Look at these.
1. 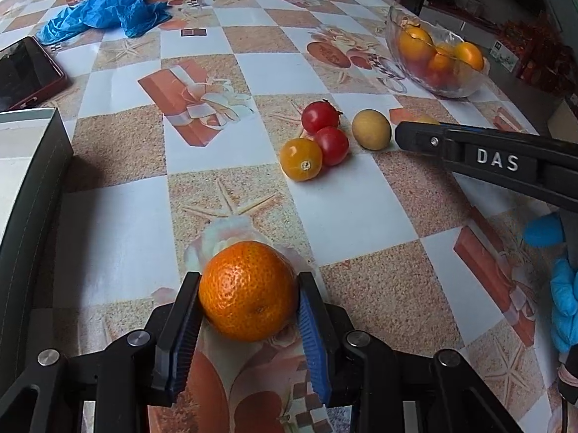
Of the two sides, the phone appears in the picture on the left.
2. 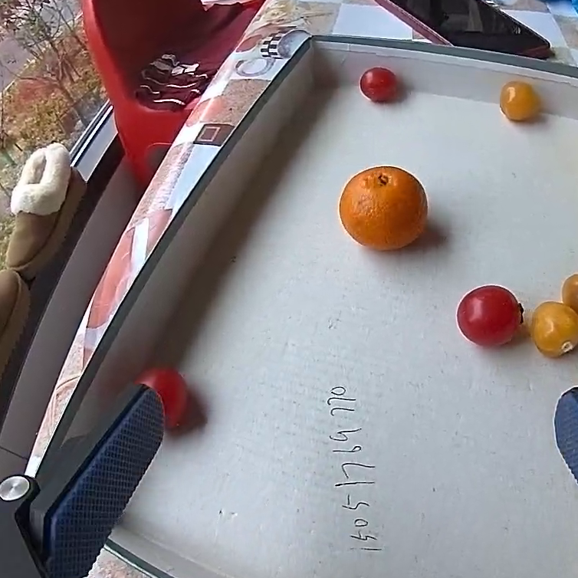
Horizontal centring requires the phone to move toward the left.
